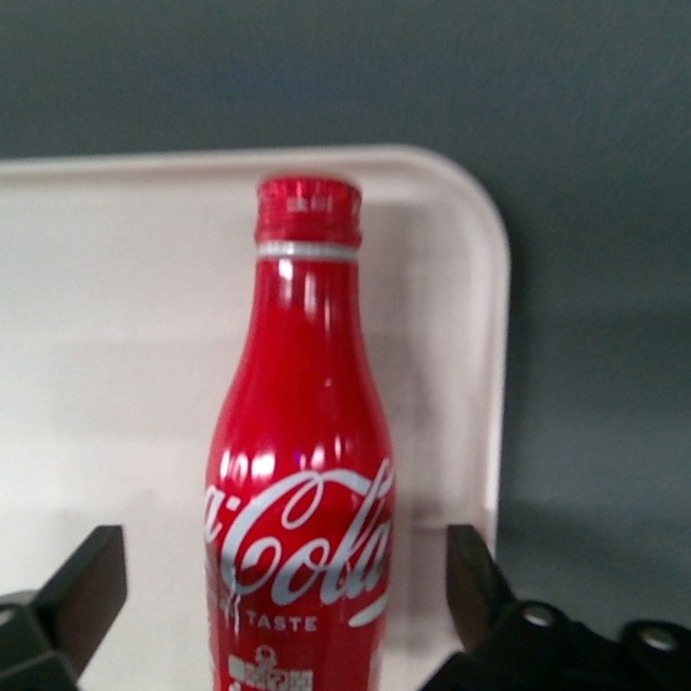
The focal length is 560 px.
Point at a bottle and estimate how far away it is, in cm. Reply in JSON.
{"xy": [300, 475], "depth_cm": 14.7}
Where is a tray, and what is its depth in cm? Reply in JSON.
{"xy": [46, 310], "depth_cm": 21.6}
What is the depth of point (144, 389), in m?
0.209
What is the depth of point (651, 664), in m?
0.083
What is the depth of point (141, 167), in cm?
20.3
